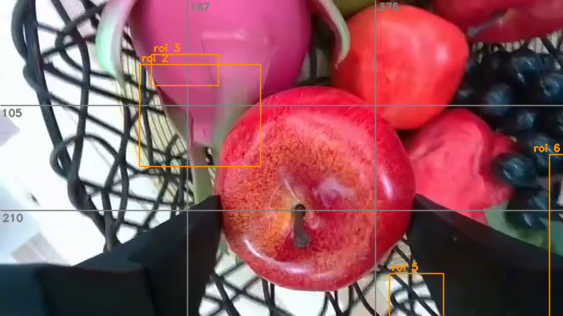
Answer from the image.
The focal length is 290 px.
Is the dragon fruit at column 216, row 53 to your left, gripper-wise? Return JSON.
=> {"answer": true}
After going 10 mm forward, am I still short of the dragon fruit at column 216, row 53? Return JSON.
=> {"answer": true}
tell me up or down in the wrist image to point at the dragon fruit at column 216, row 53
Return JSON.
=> {"answer": "up"}
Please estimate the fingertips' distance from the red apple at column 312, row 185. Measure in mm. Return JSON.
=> {"answer_mm": 19}
